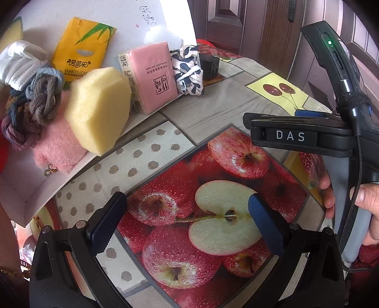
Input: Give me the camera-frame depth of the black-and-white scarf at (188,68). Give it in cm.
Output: 15.1 cm
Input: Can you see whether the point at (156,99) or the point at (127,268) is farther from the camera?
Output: the point at (156,99)
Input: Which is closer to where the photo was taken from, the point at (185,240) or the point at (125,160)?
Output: the point at (185,240)
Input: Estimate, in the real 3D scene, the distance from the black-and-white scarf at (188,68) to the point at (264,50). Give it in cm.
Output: 36.8 cm
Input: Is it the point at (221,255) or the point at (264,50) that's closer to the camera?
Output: the point at (221,255)
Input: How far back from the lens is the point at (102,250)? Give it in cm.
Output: 6.1 cm
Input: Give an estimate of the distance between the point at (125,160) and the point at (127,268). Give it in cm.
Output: 9.7 cm
